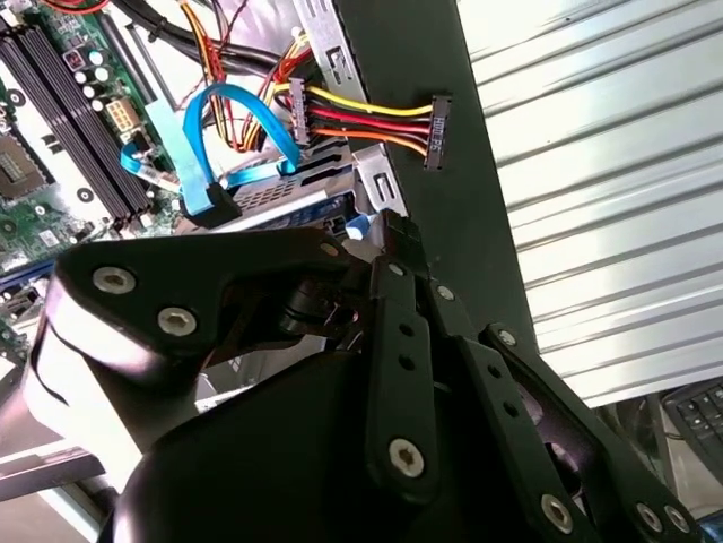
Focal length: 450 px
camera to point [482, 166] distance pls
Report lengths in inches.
6.6 in.
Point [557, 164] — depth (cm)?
34.6 cm.
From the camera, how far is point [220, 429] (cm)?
6.4 cm.
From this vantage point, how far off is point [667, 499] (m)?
0.087 m.
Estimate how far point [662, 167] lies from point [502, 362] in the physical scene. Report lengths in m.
0.336 m.
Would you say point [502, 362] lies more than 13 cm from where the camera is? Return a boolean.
False
